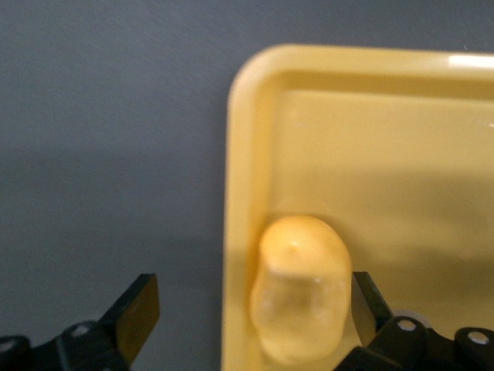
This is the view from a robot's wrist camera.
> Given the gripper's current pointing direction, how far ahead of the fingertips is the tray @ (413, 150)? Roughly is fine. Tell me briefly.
About 7 centimeters along the axis.
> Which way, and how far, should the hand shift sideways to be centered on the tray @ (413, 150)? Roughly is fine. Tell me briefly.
Close to 10 centimeters to the right.
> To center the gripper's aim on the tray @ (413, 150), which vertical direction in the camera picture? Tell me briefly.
Up from the camera's view.
